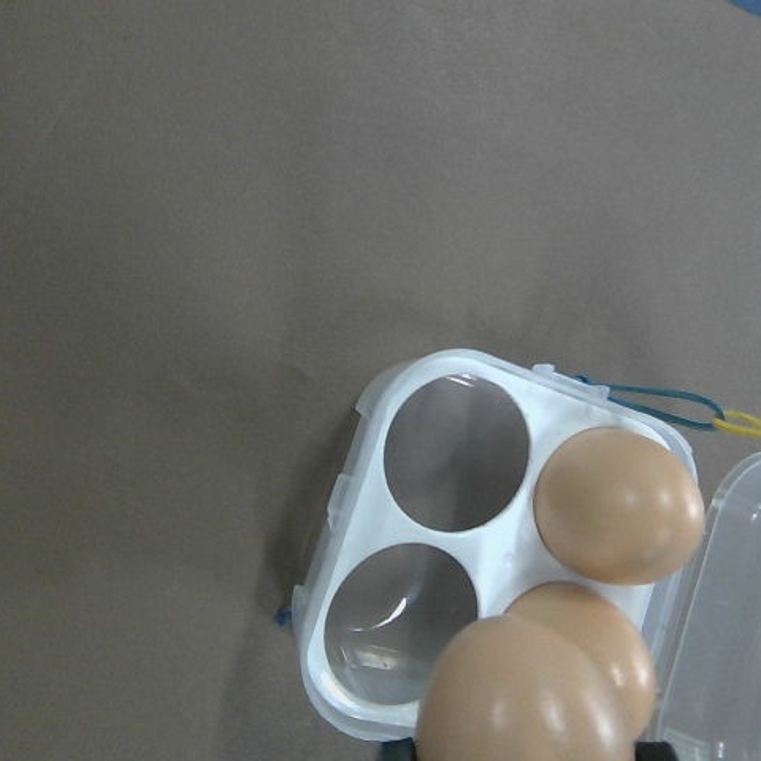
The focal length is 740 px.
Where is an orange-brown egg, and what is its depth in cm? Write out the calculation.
Pixel: (514, 693)
Opposite edges: (427, 688), (611, 688)
Apparent span = 611 − 427 = 184 px
Real span ≈ 3.9 cm
Depth = focal length × real span ÷ apparent span = 740 × 3.9 ÷ 184 = 15.7 cm
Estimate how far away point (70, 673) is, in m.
0.194
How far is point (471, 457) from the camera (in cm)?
22.8
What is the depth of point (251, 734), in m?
0.211
